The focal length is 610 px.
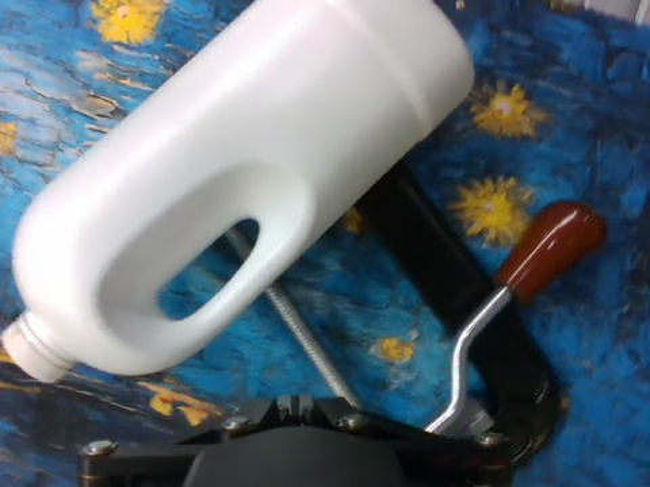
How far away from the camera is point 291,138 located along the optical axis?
317 millimetres

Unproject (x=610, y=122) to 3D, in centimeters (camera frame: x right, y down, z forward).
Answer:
(20.0, -8.5, 43.8)

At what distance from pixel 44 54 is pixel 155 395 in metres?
0.250

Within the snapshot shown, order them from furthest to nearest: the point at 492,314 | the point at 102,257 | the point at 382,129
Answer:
the point at 492,314 → the point at 382,129 → the point at 102,257

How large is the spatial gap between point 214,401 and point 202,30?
0.851 ft

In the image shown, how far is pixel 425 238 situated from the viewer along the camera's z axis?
419 millimetres

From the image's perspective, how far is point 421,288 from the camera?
1.381 ft

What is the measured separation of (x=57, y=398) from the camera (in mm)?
426

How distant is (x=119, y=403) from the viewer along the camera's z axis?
426 mm

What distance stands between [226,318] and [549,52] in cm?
29.1

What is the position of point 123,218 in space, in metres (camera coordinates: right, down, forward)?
(-0.101, -0.013, 0.306)

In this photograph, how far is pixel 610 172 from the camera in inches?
17.25

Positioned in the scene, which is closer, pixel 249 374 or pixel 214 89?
pixel 214 89

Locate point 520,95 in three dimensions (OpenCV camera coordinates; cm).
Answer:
(13.7, -10.4, 43.4)

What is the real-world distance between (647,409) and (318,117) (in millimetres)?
318

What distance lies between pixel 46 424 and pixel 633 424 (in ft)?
1.348

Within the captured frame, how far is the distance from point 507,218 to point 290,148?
188mm

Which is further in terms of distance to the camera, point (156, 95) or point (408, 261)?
point (408, 261)

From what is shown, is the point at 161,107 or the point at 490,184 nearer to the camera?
the point at 161,107

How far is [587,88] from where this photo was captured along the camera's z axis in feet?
1.432

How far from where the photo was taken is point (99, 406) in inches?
16.80

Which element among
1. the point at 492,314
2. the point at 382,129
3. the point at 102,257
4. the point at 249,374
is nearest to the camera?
the point at 102,257

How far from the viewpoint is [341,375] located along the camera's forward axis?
41.6cm
